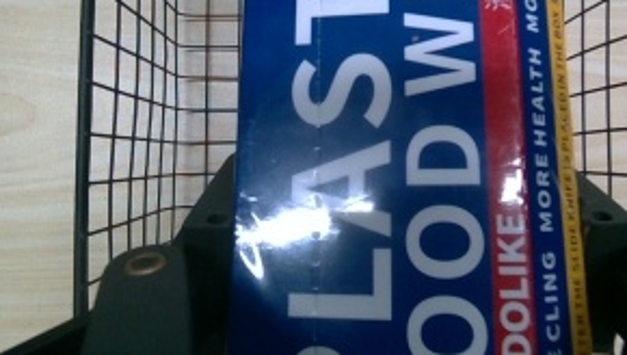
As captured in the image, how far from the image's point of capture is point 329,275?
0.226ft

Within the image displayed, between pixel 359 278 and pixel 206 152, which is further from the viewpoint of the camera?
pixel 206 152

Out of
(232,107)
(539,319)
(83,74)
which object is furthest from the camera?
(232,107)

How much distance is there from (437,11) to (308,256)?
0.139 ft

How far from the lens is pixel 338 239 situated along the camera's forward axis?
0.227ft

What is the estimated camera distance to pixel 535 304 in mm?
64

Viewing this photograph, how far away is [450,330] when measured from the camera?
0.216 ft

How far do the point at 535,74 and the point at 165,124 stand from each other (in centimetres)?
16.0

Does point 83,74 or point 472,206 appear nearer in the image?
point 472,206

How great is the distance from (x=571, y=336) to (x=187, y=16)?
0.18 meters

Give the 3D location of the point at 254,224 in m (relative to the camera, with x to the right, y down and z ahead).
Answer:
(-0.009, 0.007, 0.072)

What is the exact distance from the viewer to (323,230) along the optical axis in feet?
0.23

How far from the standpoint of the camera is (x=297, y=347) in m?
0.07

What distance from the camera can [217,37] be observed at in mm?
194

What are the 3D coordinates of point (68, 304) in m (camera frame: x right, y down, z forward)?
(-0.102, 0.052, 0.205)

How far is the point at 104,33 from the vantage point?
0.638ft

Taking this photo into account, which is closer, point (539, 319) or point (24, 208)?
point (539, 319)

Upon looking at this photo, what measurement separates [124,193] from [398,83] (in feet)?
0.52

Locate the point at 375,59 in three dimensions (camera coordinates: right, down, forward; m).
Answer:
(0.010, -0.018, 0.071)

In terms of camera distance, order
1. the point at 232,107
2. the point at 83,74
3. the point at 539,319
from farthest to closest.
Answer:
the point at 232,107 > the point at 83,74 > the point at 539,319

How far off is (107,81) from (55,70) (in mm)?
23

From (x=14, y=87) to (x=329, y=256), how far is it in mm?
187

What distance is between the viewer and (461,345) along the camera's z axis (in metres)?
0.07
